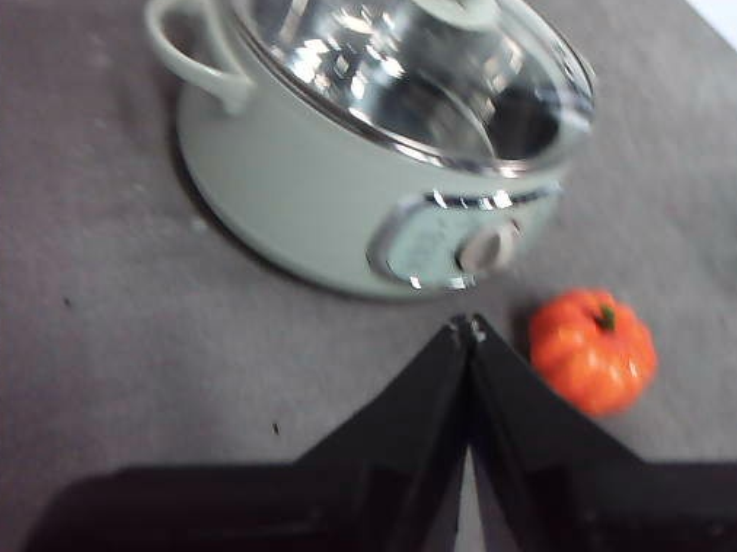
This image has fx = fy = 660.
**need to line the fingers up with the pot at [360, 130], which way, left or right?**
Left

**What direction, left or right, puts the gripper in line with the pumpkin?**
Right

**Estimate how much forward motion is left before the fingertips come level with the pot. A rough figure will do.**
19 cm

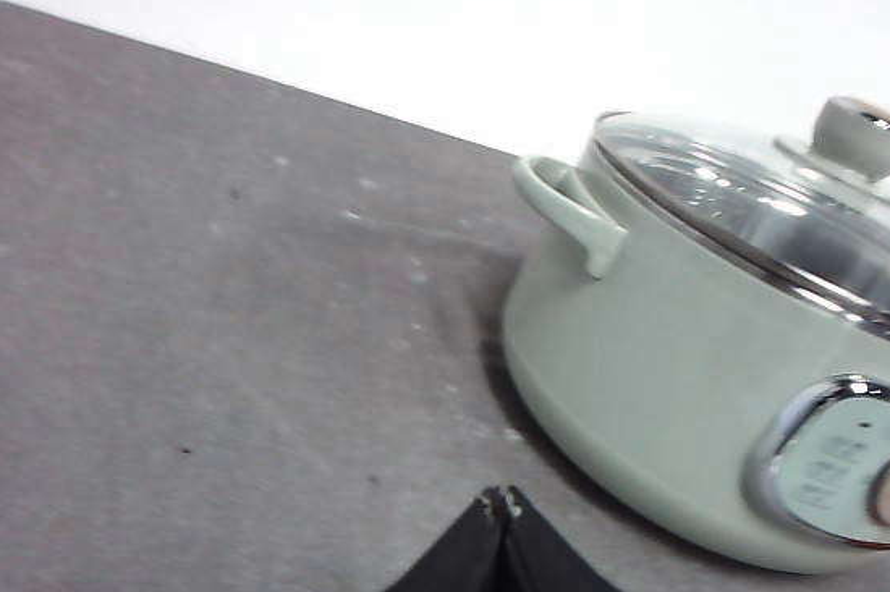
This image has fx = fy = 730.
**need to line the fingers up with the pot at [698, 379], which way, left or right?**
Right

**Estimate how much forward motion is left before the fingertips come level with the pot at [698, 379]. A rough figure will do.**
16 cm

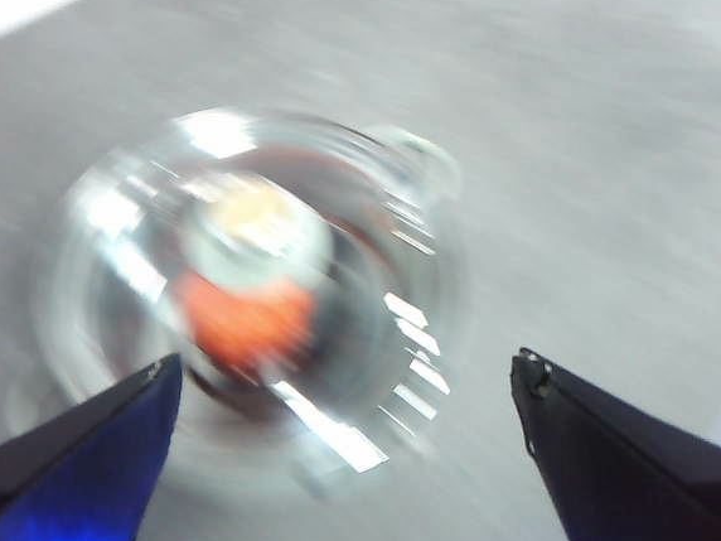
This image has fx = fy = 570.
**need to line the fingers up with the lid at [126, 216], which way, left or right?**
Left

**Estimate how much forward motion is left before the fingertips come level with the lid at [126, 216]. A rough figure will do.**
24 cm

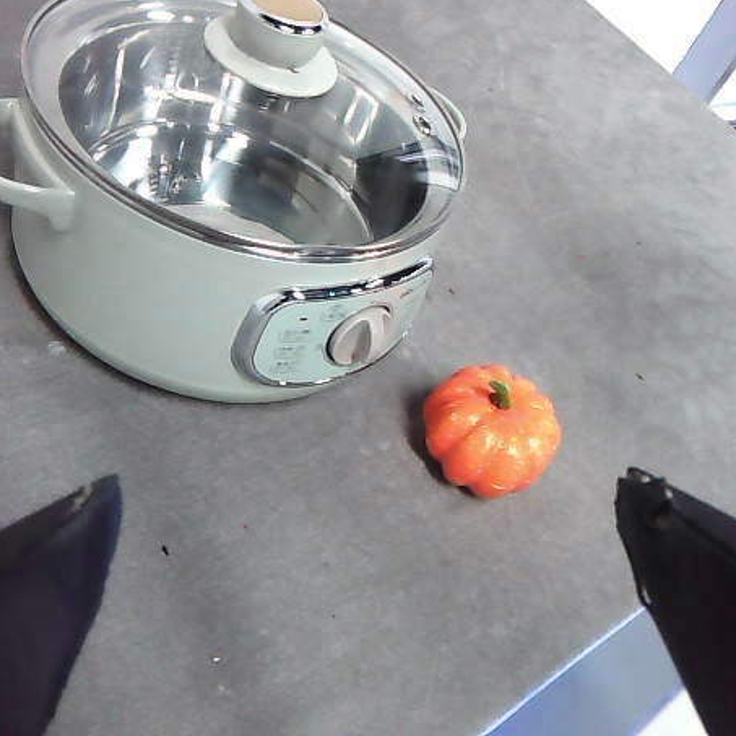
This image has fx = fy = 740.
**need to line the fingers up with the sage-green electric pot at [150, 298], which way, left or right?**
Left

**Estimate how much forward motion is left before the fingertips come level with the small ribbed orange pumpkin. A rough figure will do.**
27 cm

